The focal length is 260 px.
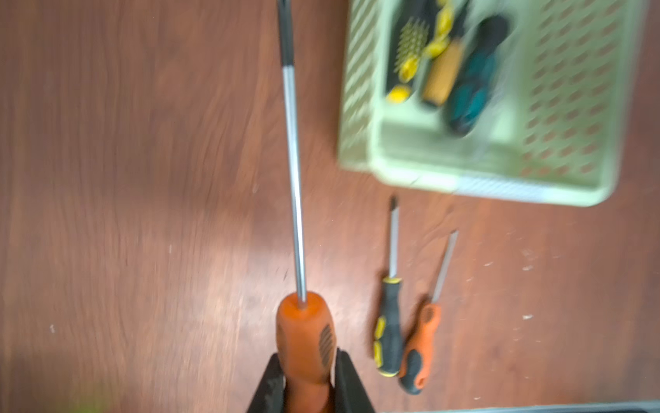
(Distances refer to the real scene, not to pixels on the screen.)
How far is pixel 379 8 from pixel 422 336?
260 mm

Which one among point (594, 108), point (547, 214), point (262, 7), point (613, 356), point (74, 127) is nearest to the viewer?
point (74, 127)

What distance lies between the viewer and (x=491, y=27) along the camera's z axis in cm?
25.1

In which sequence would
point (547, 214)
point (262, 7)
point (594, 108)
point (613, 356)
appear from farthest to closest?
point (613, 356), point (547, 214), point (594, 108), point (262, 7)

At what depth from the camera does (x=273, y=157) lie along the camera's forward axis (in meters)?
0.221

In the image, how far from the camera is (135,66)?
0.607 ft

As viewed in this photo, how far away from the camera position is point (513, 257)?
1.028 feet

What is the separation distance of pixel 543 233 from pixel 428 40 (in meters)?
0.248

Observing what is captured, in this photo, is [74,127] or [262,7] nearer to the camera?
[74,127]

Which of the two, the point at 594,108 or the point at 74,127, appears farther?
the point at 594,108

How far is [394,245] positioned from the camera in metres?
0.260

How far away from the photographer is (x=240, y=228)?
216 mm

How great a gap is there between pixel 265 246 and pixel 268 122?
99 millimetres

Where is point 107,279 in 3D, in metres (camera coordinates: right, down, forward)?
(-0.172, 0.052, 0.188)

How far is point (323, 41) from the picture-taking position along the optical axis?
0.227m

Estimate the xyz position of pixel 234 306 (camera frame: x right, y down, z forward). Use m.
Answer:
(-0.083, 0.081, 0.219)

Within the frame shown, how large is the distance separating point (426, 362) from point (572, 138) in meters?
0.233

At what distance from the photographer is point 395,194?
0.260 meters

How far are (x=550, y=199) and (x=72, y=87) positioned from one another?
1.162ft

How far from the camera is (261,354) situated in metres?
0.230

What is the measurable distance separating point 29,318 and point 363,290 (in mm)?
265

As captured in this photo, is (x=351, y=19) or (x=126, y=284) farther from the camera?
(x=351, y=19)

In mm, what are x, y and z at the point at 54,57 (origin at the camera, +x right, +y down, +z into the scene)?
(-192, -97, 170)
